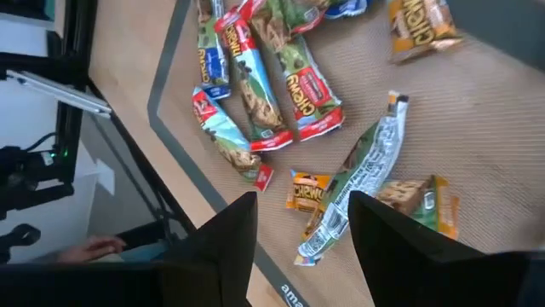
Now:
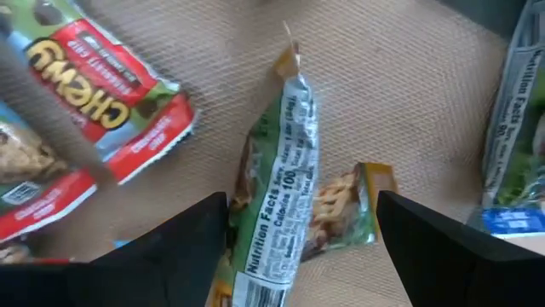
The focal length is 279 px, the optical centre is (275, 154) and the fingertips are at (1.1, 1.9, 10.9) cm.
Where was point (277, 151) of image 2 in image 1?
[369, 150]
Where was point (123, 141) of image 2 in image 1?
[308, 122]
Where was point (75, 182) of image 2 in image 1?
[285, 136]
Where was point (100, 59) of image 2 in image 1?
[310, 84]
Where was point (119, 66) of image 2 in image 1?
[317, 89]
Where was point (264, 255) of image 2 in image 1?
[345, 198]
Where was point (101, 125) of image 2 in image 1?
[302, 113]
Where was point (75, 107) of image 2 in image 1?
[295, 103]
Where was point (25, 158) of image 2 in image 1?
[273, 119]
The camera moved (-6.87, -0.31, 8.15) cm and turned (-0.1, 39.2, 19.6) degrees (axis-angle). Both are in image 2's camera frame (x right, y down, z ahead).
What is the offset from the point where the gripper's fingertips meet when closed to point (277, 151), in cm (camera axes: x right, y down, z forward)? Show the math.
Match in image 1: (369, 150)
Lens distortion: small
Without the rotation = (369, 150) rotated by (0.1, -39.2, -19.6) degrees = (167, 152)
Disparity in x = 167 - 277 = -110 px
Pixels from centre = 167 - 275 = -108 px
Depth = (focal length * move right - pixels from centre * move ahead) / disparity = (279 * (-6.87) - (-108) * 8.15) / (-110) = (-1916.73 - (-880.2)) / (-110) = -1036.53 / (-110) = 9.4 cm
Right of the camera = (x - centre x) * depth / focal length = (277 - 275) * 9.4 / 279 = 0.1 cm
Down from the camera = (y - centre y) * depth / focal length = (151 - 154) * 9.4 / 279 = -0.1 cm
From the fingertips = (right, down, depth) - fingertips = (0.1, -0.1, 9.4) - (1.1, 1.9, 10.9) = (-1.0, -2.0, -1.5) cm
Between the fingers? no
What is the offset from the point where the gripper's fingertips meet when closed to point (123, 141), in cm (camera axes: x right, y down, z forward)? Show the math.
Match in image 1: (308, 122)
Lens distortion: small
Without the rotation = (308, 122) rotated by (0.1, -39.2, -19.6) degrees = (85, 142)
Disparity in x = 85 - 123 = -38 px
Pixels from centre = 85 - 275 = -190 px
Depth = (focal length * move right - pixels from centre * move ahead) / disparity = (279 * (-6.87) - (-190) * 8.15) / (-38) = (-1916.73 - (-1548.5)) / (-38) = -368.23 / (-38) = 9.7 cm
Right of the camera = (x - centre x) * depth / focal length = (123 - 275) * 9.7 / 279 = -5.3 cm
Down from the camera = (y - centre y) * depth / focal length = (141 - 154) * 9.7 / 279 = -0.5 cm
From the fingertips = (right, down, depth) - fingertips = (-5.3, -0.5, 9.7) - (1.1, 1.9, 10.9) = (-6.4, -2.4, -1.2) cm
Between the fingers? no
